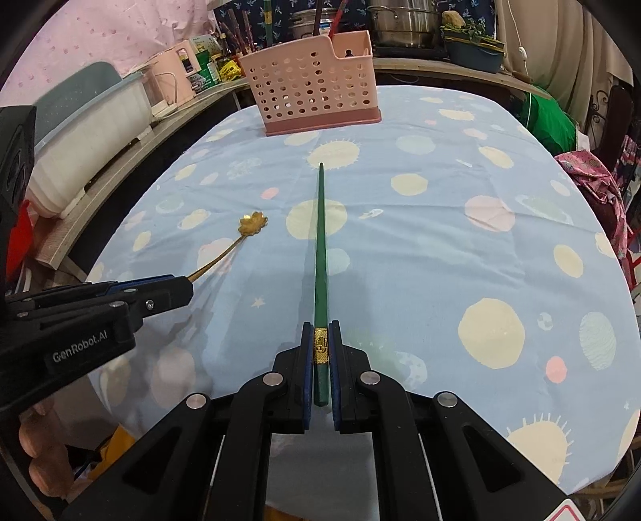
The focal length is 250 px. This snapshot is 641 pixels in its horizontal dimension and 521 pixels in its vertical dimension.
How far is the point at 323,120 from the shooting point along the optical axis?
32.2 centimetres

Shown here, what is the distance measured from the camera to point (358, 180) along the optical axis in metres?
0.230

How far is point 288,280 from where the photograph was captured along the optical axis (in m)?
0.177

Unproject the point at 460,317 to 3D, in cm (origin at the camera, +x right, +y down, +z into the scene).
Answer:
(8.5, 2.9, 13.3)

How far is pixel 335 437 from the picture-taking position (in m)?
0.109

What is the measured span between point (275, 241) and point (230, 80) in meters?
1.081

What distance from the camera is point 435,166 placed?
0.222 metres

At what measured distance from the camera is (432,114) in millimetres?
311

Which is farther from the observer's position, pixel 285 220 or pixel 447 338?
pixel 285 220

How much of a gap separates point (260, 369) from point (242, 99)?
98.6cm

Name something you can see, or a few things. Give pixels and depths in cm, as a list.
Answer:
- chopstick (321, 249): 17.2 cm
- gold spoon (252, 223): 21.5 cm
- basket (316, 88): 28.0 cm

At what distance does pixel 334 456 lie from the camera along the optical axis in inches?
4.05

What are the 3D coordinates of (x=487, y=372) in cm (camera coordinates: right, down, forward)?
(9.4, 5.9, 11.0)

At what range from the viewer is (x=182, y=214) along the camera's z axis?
0.269 meters

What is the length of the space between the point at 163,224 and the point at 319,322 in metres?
0.261

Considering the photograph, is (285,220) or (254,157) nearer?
(285,220)

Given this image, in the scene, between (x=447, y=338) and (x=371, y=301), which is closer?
(x=447, y=338)

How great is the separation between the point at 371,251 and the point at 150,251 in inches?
9.78
